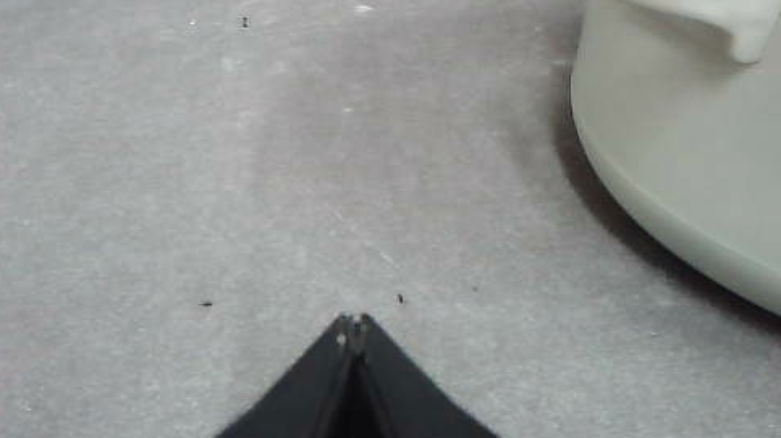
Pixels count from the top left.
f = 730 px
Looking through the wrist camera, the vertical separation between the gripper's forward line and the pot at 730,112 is 1.8 cm up.
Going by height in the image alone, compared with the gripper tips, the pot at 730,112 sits higher.
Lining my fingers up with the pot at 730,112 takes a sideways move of 11.0 cm right.
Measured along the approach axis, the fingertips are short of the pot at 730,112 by 9.6 cm.
